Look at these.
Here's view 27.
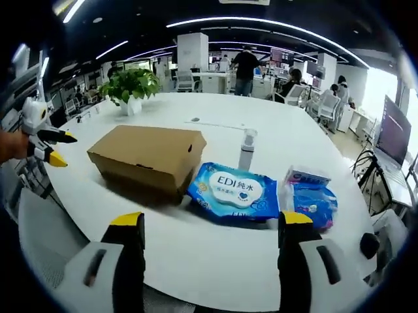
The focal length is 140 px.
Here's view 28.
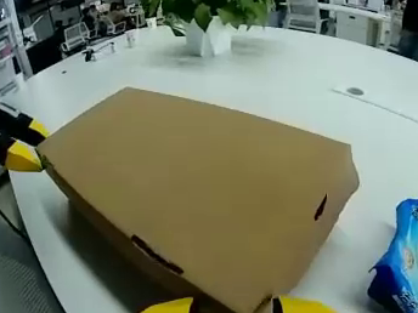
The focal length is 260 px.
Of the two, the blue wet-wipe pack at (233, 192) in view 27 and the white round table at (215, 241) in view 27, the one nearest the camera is the white round table.
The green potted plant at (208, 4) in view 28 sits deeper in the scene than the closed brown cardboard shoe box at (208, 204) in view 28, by 46 cm.
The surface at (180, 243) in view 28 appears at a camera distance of 13 cm.
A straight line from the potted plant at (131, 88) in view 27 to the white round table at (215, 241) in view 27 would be 80 cm long.
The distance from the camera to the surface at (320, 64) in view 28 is 62 cm.
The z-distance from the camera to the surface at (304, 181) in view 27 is 25 cm.
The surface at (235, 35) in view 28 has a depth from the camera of 99 cm.
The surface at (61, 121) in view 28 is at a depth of 55 cm.
